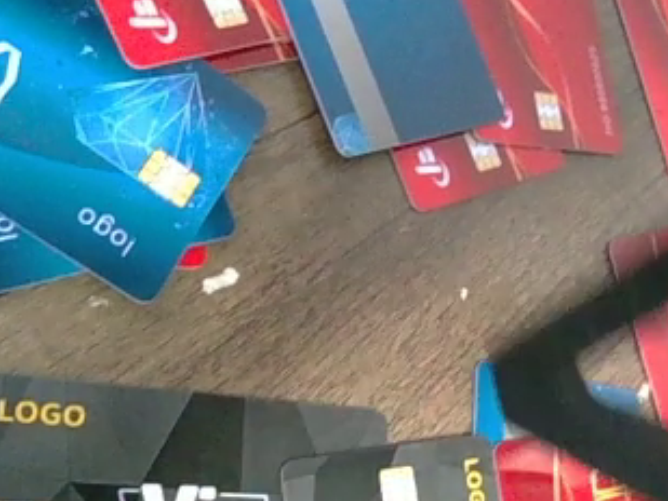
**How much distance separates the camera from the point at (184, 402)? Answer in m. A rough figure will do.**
0.17

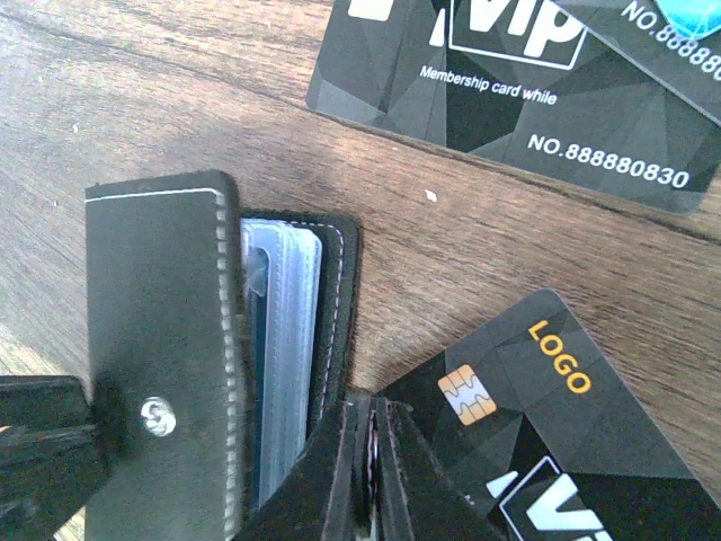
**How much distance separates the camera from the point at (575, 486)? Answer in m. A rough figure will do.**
0.08

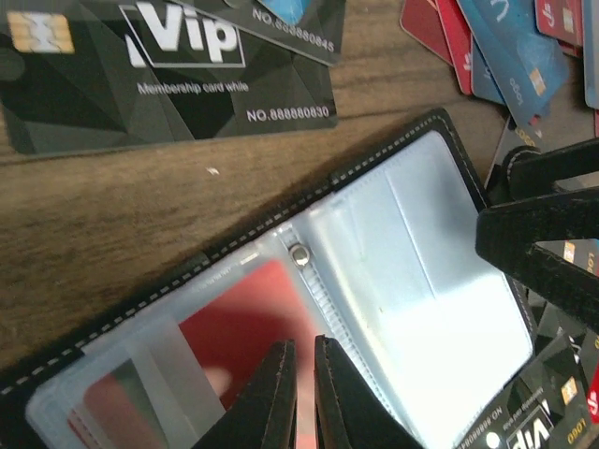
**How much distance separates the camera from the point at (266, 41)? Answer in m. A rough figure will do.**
0.11

